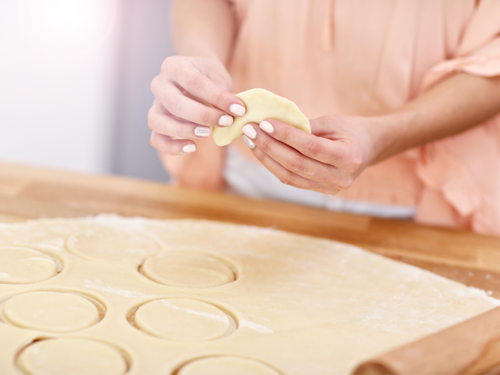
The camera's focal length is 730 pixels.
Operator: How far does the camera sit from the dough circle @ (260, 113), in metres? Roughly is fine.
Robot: Its depth is about 0.63 metres.
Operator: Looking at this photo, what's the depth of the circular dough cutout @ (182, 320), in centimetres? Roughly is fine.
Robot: Its depth is about 59 centimetres.
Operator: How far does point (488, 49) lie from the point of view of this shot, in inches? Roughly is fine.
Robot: Looks like 30 inches.
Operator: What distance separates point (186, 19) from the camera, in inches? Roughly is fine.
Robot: Somewhere near 34 inches.
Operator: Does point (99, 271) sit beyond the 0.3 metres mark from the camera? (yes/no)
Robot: Yes
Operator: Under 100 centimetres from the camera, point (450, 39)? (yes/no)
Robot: Yes
